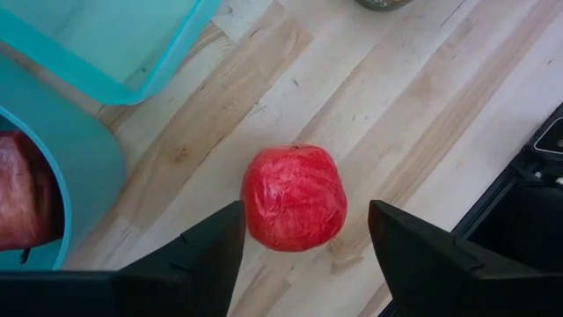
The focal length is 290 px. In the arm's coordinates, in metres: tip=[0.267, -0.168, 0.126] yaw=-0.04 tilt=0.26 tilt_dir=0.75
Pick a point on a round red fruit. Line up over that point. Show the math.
Round red fruit: at (295, 198)
Going straight down, the gripper lands at: (279, 172)
Error right in the image ≈ 0.009 m
Error up in the image ≈ -0.015 m
Image right, in the arm's axes = (cos(yaw), sin(yaw)) = (cos(-0.04), sin(-0.04)) = (0.999, -0.040)
Image up, in the arm's axes = (-sin(yaw), cos(yaw)) = (0.040, 0.999)
Move = error right × image right + error up × image up = 0.009 × (0.999, -0.040) + (-0.015) × (0.040, 0.999) = (0.008, -0.015) m
New position = tip + move = (0.267, -0.168) + (0.008, -0.015) = (0.275, -0.183) m
Length of the move = √(0.008² + (-0.015)²) = 0.017 m
Lined up before the move (within 0.02 m)? 0.017 < 0.02, so yes
